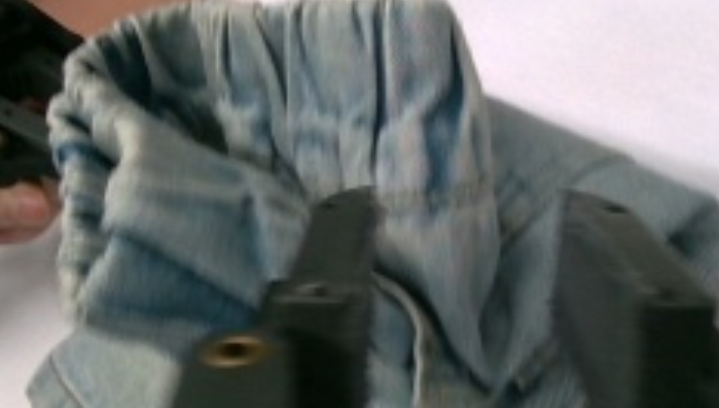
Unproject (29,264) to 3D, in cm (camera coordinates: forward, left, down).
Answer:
(37.1, 17.7, 3.2)

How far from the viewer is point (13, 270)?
37.5 centimetres

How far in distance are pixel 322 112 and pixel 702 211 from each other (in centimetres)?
10.1

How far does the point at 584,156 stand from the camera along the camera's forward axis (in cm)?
18.4

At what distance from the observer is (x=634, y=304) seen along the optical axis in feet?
0.233

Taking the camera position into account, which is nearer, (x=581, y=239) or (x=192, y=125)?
(x=581, y=239)

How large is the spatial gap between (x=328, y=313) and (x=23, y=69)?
23.3 cm

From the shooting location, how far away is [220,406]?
0.063 m

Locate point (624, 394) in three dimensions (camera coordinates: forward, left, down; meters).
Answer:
(0.074, -0.030, 0.021)

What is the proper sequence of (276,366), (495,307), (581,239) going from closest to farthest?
(276,366) → (581,239) → (495,307)

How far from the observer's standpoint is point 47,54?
0.265 meters

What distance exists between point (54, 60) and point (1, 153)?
0.153 ft

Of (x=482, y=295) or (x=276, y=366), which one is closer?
(x=276, y=366)

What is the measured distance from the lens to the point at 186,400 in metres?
0.064

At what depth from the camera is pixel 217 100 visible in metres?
0.176

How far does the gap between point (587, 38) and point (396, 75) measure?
0.147m

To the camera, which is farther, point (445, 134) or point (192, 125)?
point (192, 125)

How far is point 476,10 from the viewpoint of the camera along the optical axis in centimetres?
30.6

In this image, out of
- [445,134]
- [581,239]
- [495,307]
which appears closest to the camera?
[581,239]

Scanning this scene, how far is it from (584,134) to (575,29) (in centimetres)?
5.9

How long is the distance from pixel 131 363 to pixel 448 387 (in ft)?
0.480

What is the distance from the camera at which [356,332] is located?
0.075 meters

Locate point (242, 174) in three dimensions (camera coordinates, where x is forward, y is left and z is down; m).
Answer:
(0.164, 0.028, -0.007)
